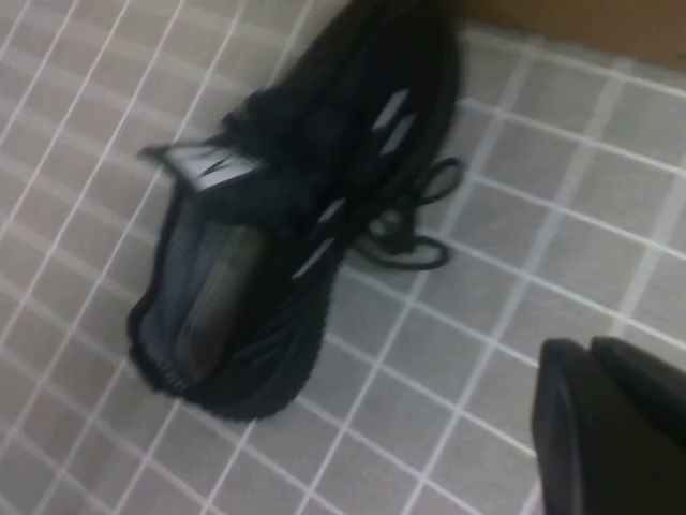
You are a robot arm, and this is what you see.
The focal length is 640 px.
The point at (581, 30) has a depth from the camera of 33.6 cm.
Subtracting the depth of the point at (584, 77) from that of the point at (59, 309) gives 8.2 cm.
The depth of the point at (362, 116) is 33.5 cm.
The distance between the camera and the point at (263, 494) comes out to 35.3 cm.
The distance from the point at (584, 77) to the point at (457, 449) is 20.7 cm.
